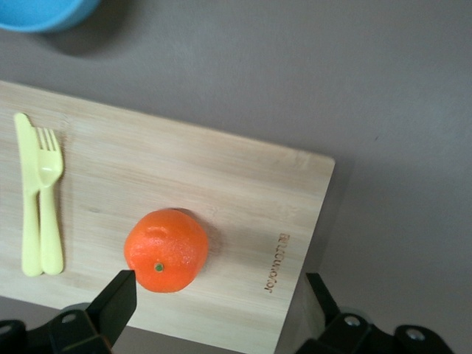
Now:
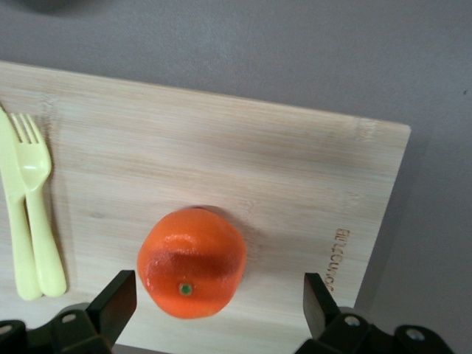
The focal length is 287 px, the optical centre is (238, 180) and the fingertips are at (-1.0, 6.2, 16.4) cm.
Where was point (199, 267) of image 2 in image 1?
[170, 252]
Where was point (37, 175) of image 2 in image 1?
[51, 175]
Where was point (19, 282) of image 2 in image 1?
[24, 261]
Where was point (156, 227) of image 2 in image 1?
[140, 221]
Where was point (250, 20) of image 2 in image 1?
[223, 73]
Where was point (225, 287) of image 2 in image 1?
[189, 269]
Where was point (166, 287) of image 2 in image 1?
[144, 265]
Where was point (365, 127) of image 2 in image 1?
[302, 158]
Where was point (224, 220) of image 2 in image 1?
[194, 221]
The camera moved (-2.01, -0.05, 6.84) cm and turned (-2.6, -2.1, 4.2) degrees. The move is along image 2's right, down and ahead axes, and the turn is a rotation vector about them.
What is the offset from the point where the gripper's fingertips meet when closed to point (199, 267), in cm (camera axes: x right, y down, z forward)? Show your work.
Match in image 1: (170, 252)
Lens distortion: small
With the camera's turn undone = (170, 252) rotated by (2.6, 2.1, -4.2) degrees = (187, 242)
Parallax in y = 242 - 267 = -25 px
Pixels from centre = 242 - 180 = 62 px
Depth = (focal length * move down - pixels from centre * move ahead) / parallax = (287 * (-0.05) - 62 * 6.84) / (-25) = (-14.35 - 424.08) / (-25) = -438.43 / (-25) = 17.5 cm
Right of the camera = (x - centre x) * depth / focal length = (199 - 238) * 17.5 / 287 = -2.4 cm
Down from the camera = (y - centre y) * depth / focal length = (267 - 180) * 17.5 / 287 = 5.3 cm
From the fingertips = (right, down, depth) - fingertips = (-2.4, 5.3, 17.5) - (-1.0, 6.2, 16.4) = (-1.4, -0.9, 1.1) cm
Between the fingers? maybe
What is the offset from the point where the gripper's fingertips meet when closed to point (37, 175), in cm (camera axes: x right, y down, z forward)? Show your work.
Match in image 1: (51, 175)
Lens distortion: small
With the camera's turn undone = (51, 175) rotated by (2.6, 2.1, -4.2) degrees = (65, 175)
Parallax in x = 65 - 37 = 28 px
Pixels from centre = 65 - 238 = -173 px
Depth = (focal length * move right - pixels from centre * move ahead) / parallax = (287 * (-2.01) - (-173) * 6.84) / 28 = (-576.87 - (-1183.32)) / 28 = 606.45 / 28 = 21.7 cm
Right of the camera ~ -15.4 cm
Down from the camera ~ -0.4 cm
From the fingertips = (right, down, depth) - fingertips = (-15.4, -0.4, 21.7) - (-1.0, 6.2, 16.4) = (-14.4, -6.6, 5.3) cm
Between the fingers? no
